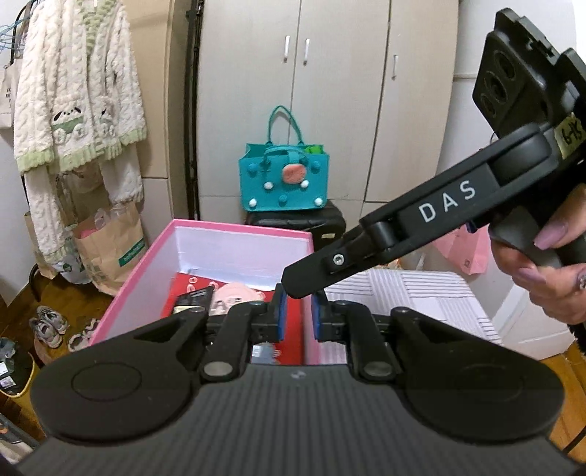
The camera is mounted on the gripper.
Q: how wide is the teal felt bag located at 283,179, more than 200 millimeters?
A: Yes
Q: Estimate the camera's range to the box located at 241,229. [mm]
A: About 384 millimeters
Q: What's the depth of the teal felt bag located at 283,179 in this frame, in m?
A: About 0.873 meters
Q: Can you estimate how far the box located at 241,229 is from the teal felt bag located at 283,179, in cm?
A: About 51.4 centimeters
